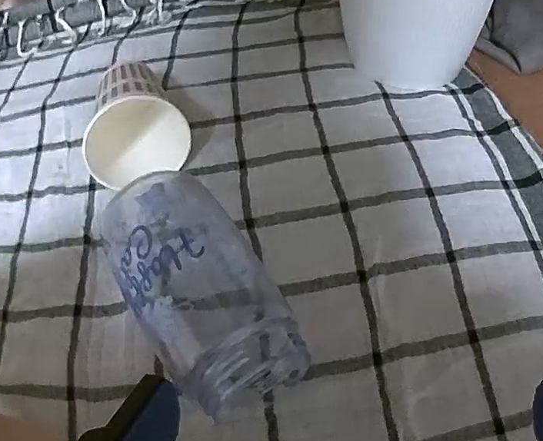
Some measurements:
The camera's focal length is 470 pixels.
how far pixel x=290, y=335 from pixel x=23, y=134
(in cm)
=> 32 cm
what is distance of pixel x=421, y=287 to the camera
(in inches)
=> 10 in
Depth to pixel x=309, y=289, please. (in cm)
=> 26 cm
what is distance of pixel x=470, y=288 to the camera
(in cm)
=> 25 cm
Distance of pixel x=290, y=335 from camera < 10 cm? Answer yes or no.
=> no
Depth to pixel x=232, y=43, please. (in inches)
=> 17 in
